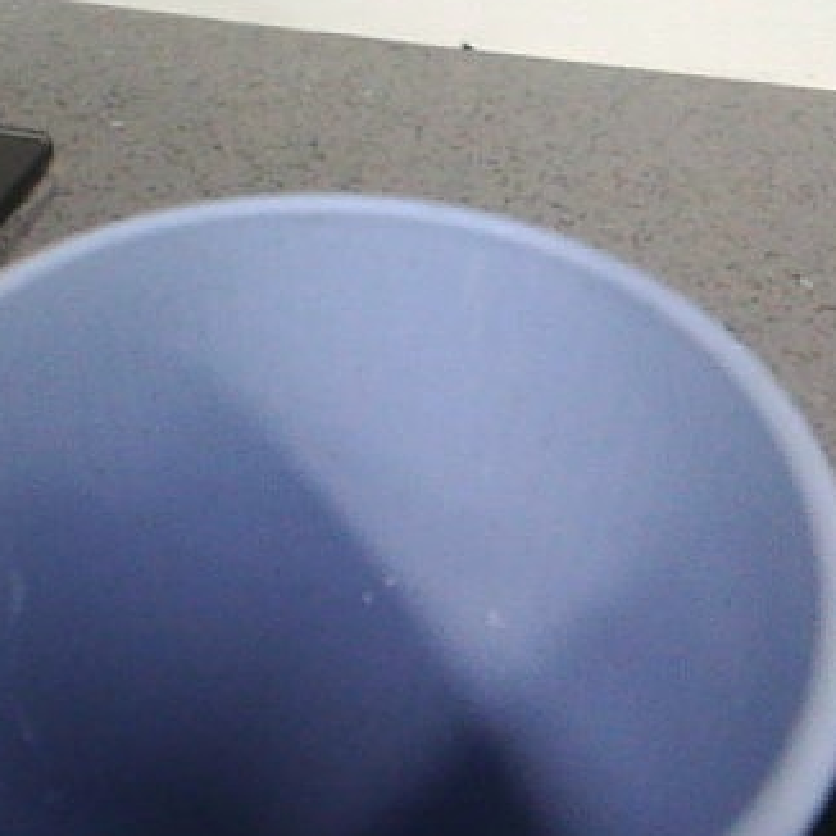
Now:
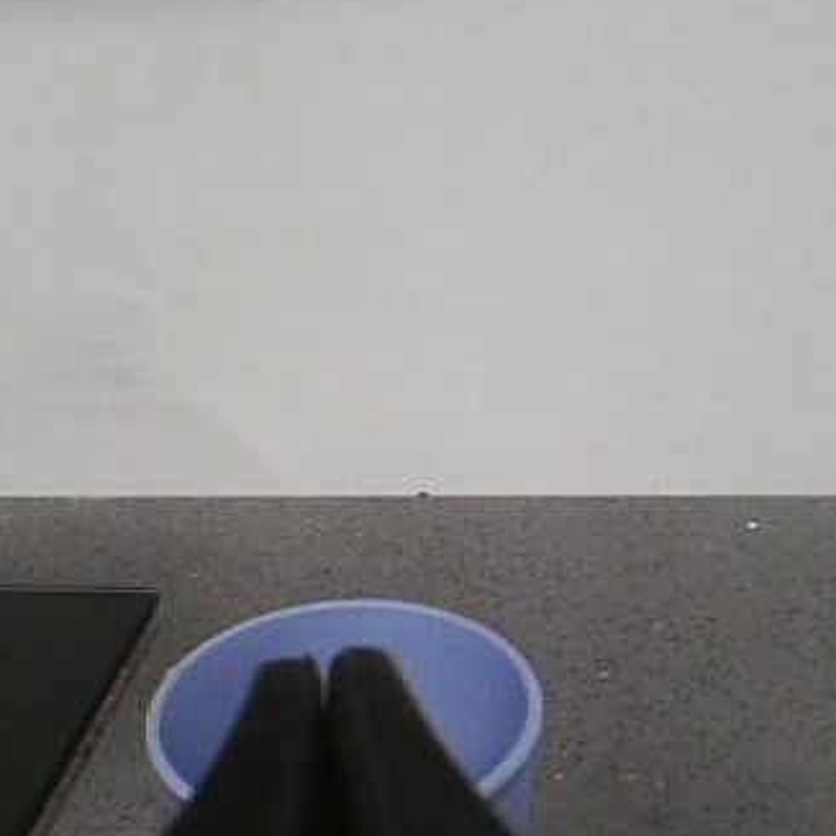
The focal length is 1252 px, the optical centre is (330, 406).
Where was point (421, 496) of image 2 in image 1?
[464, 49]
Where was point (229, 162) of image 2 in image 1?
out of view
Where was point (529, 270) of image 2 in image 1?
out of view
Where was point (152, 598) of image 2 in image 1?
[45, 149]
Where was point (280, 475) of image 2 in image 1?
out of view
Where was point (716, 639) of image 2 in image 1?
out of view
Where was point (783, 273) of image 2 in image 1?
out of view
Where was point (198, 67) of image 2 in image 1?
out of view
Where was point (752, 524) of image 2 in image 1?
out of view
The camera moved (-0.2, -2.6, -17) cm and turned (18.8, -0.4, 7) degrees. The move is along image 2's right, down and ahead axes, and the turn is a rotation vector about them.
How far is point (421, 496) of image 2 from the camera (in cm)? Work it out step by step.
In image 1: (464, 49)
Lens distortion: small
With the camera's turn undone = (464, 49) rotated by (-18.8, 0.4, -7) degrees = (449, 454)
Disparity in y = 454 - 496 = -42 px
Pixels from centre = 454 - 406 = 48 px
Depth = (focal length · move down - pixels from centre · move ahead) / disparity = (1252 · (-2.6) - 48 · (-17)) / (-42) = (-3255.2 - (-816)) / (-42) = -2439.2 / (-42) = 58.1 cm
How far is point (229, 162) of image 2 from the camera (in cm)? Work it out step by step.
In image 1: out of view, so can't triangulate
Estimated depth ≈ 56.3 cm
